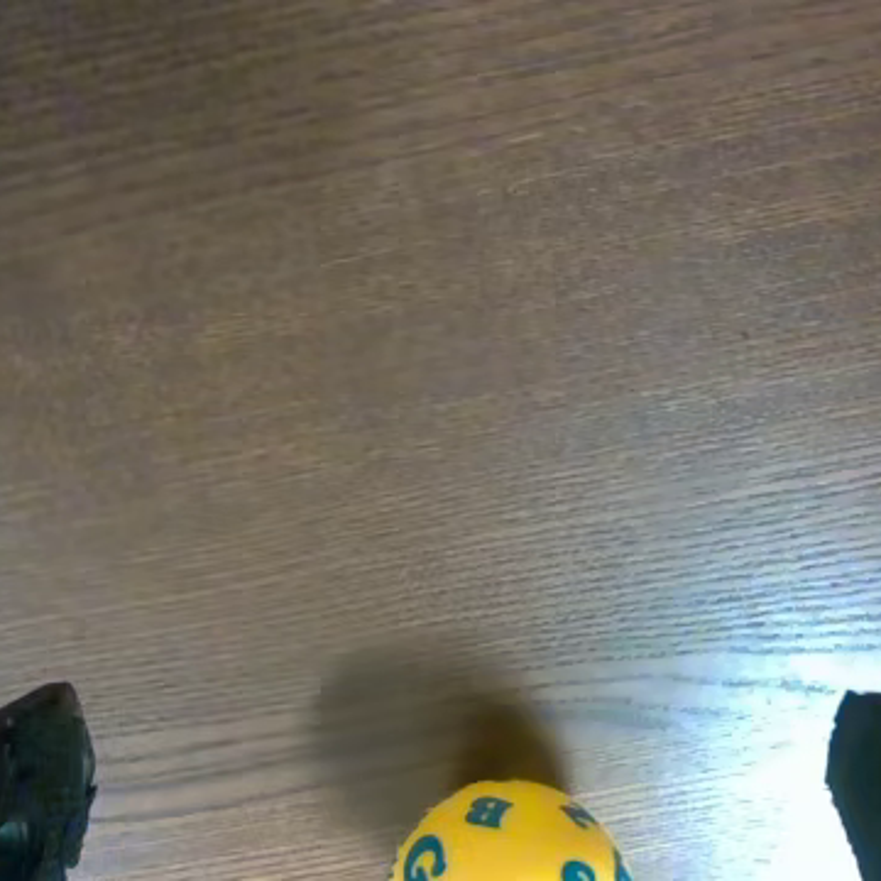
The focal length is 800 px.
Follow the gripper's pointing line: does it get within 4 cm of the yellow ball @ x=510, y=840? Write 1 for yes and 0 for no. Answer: 0
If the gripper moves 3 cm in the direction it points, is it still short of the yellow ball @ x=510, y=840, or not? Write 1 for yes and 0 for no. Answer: 1
